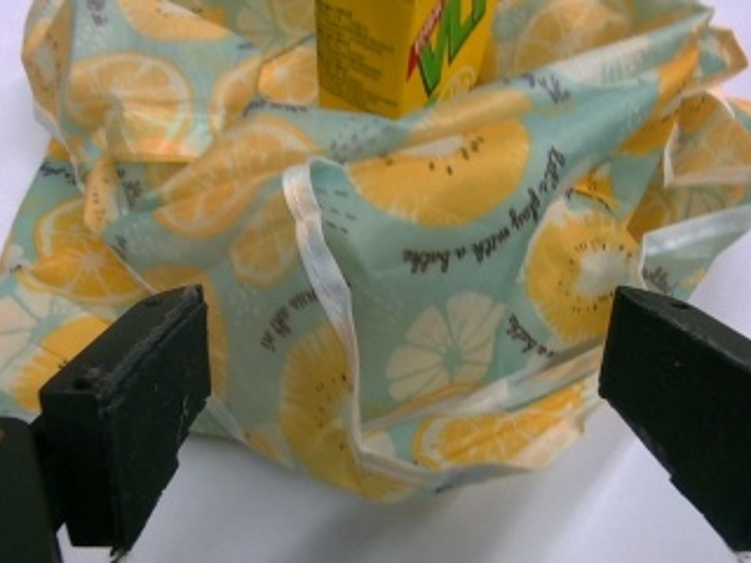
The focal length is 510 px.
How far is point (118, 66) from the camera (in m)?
0.166
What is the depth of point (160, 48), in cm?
17.1
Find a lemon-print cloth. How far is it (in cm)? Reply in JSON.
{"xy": [407, 252], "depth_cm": 12.7}
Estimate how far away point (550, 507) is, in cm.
15.6
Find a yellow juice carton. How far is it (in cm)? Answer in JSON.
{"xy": [400, 48], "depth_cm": 16.3}
